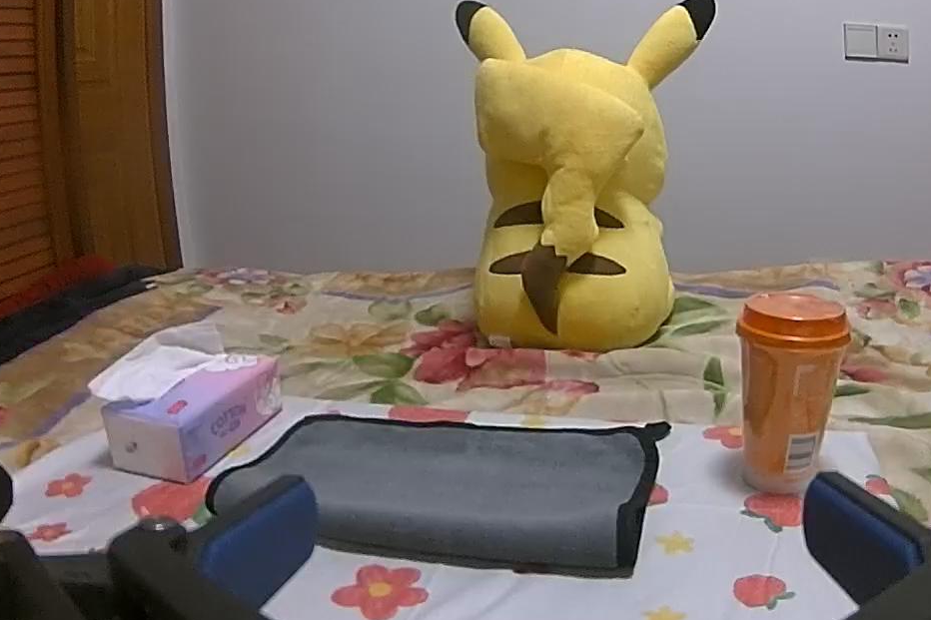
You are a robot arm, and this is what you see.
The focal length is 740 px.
Calculate the distance from the tissue box at pixel <169, 437> to the yellow plush toy at pixel <573, 271>. Give it in m.
Best guess: 0.483 m.
I'm curious how wide the orange cup is. Give it in m.
I'd estimate 0.066 m.
So how far away from us is the yellow plush toy in this picture in m?
That's 0.849 m.
